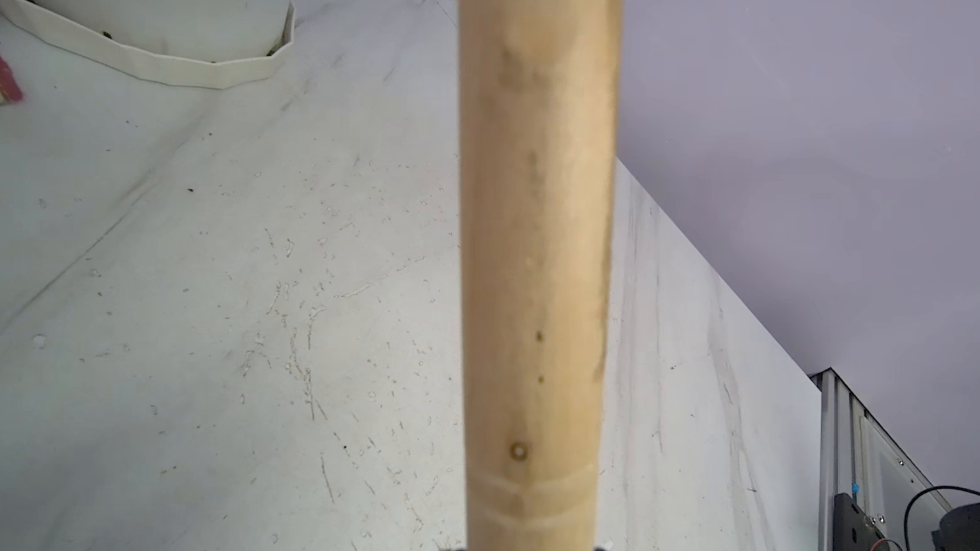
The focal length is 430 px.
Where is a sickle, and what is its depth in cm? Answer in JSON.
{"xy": [537, 285], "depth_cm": 5.5}
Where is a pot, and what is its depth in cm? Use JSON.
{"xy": [151, 52], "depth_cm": 23.6}
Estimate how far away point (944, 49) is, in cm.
41.5
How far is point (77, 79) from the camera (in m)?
0.221
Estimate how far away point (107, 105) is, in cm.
22.3
